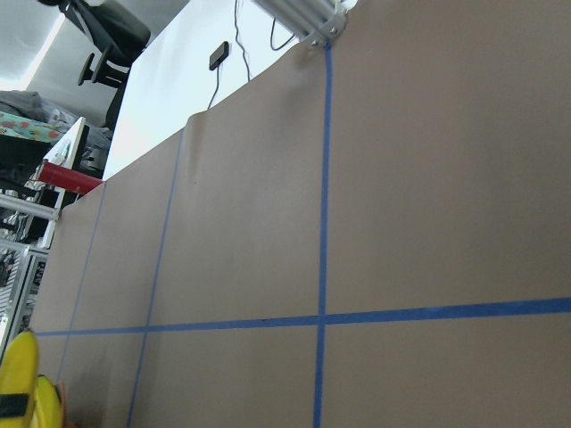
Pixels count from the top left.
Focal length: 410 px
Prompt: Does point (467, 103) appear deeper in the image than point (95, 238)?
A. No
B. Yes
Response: A

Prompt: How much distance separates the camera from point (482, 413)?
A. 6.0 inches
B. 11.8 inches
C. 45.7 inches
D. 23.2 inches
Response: B

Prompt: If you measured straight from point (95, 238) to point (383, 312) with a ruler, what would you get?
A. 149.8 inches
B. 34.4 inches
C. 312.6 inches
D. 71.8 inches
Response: B

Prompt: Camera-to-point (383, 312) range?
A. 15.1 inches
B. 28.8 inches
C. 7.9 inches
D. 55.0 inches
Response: A

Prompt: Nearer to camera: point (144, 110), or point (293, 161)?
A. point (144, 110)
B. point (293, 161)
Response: B

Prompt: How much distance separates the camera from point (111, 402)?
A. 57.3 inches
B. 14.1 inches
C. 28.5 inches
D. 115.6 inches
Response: C

